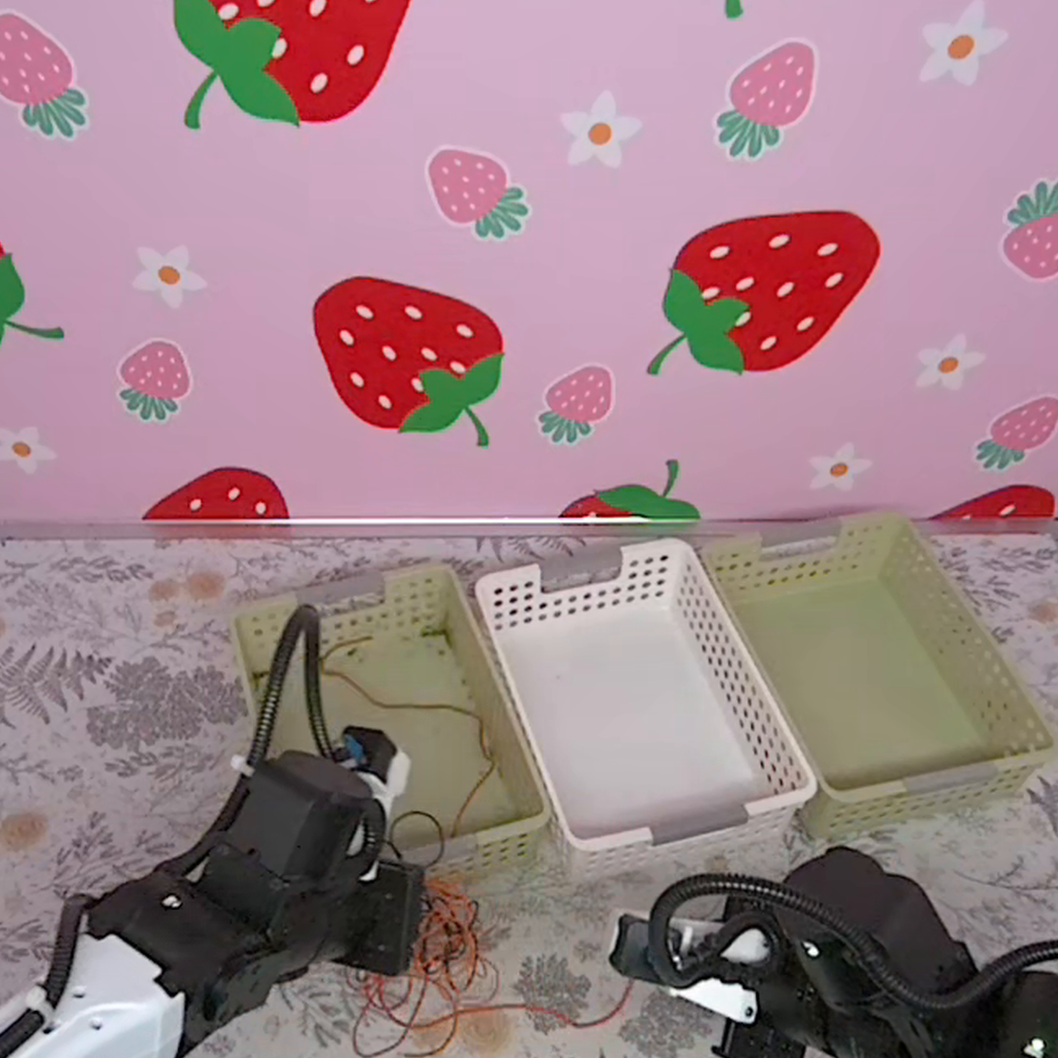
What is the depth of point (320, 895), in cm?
69.7
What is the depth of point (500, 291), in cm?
106.4
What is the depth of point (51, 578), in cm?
119.8
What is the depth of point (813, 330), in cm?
109.9
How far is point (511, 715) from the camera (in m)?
0.991
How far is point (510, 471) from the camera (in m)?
1.222
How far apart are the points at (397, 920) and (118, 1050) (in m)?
0.230
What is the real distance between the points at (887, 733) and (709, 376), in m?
0.370
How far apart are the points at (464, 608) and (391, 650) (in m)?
0.102
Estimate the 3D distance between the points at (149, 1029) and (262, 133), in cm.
70.6
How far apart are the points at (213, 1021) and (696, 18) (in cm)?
77.8
